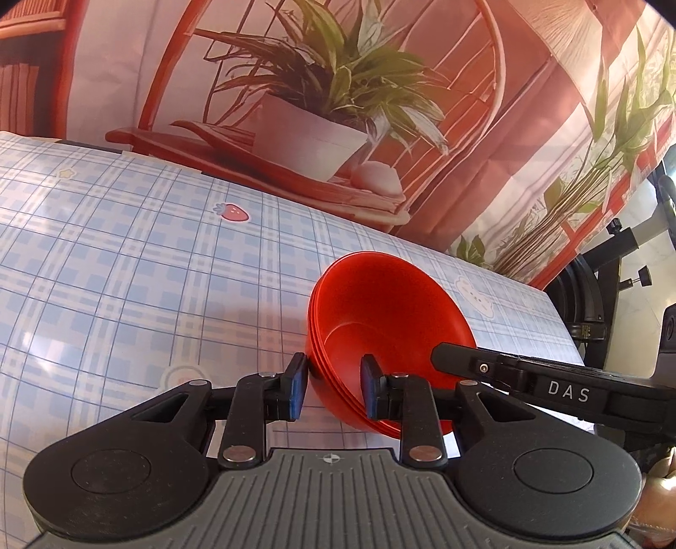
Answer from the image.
- the point at (536,73) depth (from camera): 29.3 cm
- the point at (536,73) distance from the point at (242,362): 49.1 cm
- the point at (579,145) distance from lens: 39.0 cm
- the point at (151,123) depth: 30.5 cm
- real distance the point at (431,115) to the point at (296,266): 28.1 cm
- true distance the point at (151,123) to the point at (579,145): 66.9 cm
